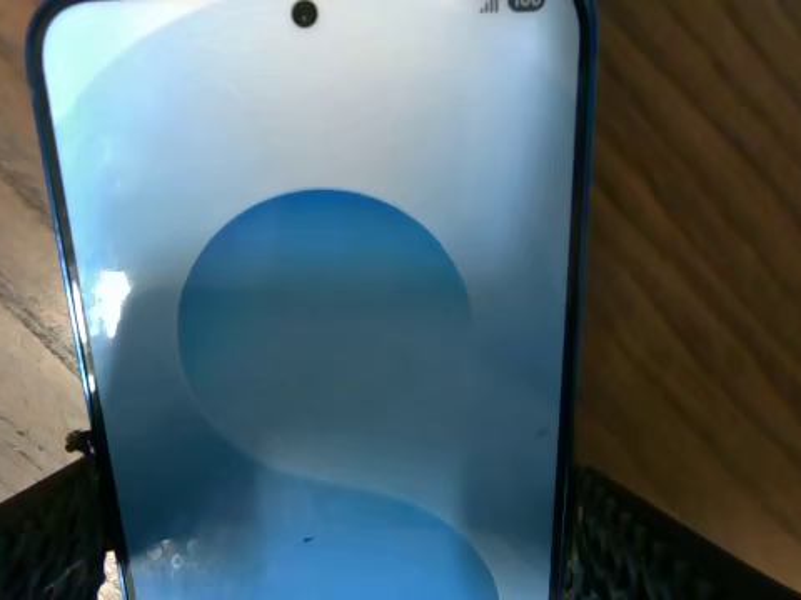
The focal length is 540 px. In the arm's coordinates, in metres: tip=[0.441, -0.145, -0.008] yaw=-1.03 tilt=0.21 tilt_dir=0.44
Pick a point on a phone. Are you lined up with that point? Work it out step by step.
Phone: pixel (317, 155)
Where the gripper would land: (332, 492)
Error right in the picture ≈ -0.003 m
Error up in the picture ≈ 0.058 m
Picture right, in the arm's axes = (cos(yaw), sin(yaw)) = (cos(-1.03), sin(-1.03)) = (0.515, -0.857)
Picture up, in the arm's axes = (-sin(yaw), cos(yaw)) = (0.857, 0.515)
Move = error right × picture right + error up × picture up = -0.003 × (0.515, -0.857) + 0.058 × (0.857, 0.515) = (0.048, 0.032) m
Target = tip + move = (0.441, -0.145) + (0.048, 0.032) = (0.489, -0.113) m
Distance to move = √(0.048² + 0.032²) = 0.058 m
Lined up (within 0.02 m)? 0.058 ≥ 0.02, so no
